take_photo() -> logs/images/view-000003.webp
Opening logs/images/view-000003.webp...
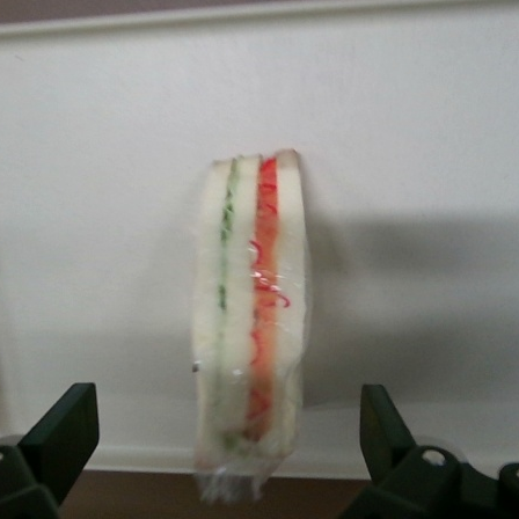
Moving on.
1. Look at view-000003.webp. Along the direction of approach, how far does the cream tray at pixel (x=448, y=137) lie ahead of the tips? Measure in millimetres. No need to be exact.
82 mm more.
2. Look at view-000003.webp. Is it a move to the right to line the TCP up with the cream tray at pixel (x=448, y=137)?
Yes
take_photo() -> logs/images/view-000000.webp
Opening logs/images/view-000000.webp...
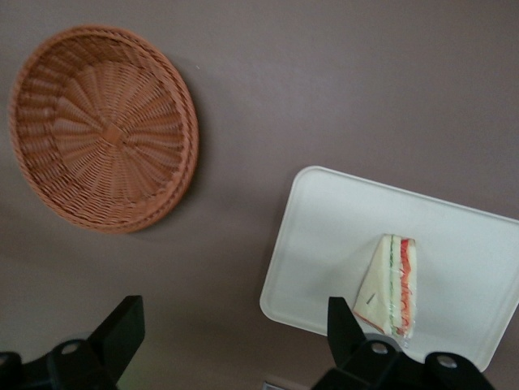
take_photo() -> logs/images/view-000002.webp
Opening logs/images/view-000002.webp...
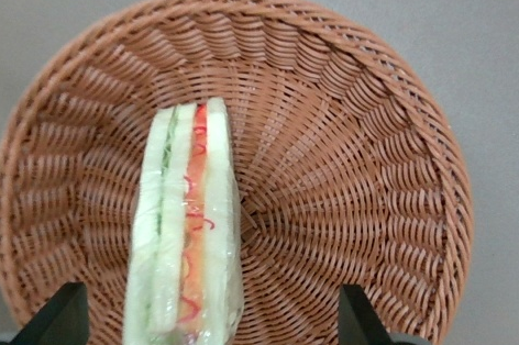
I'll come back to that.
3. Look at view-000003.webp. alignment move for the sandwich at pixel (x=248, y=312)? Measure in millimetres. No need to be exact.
Approximately 5 mm to the right and 20 mm up.
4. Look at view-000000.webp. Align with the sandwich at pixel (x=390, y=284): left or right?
It's right for the sandwich at pixel (x=390, y=284).
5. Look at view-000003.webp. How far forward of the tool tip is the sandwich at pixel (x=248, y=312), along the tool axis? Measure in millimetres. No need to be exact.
The sandwich at pixel (x=248, y=312) is 29 mm ahead.
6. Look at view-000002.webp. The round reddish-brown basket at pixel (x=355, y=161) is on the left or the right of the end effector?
Looks like right.
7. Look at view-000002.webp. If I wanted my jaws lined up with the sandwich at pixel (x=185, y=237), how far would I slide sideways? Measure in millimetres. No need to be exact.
Maybe 19 mm to the left.
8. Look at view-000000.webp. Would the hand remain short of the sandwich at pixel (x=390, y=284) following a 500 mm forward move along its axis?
No
